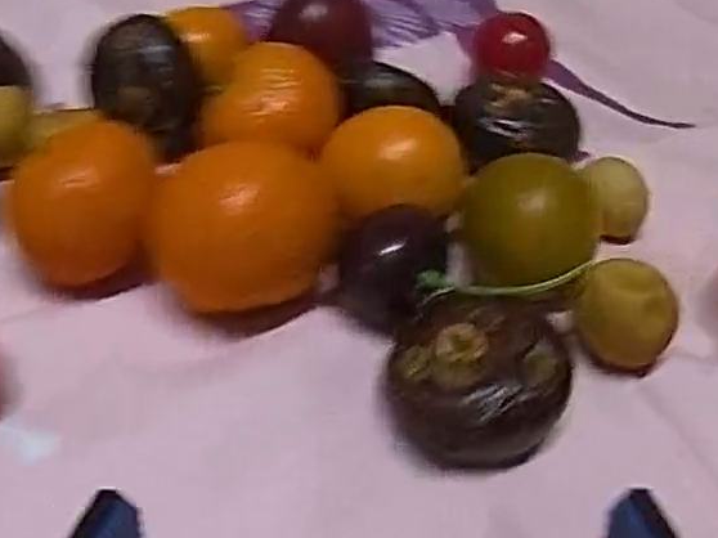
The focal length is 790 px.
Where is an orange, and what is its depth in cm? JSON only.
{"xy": [243, 220], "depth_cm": 17.4}
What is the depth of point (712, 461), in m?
0.177
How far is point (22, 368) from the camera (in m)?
0.179
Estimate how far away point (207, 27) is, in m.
0.234
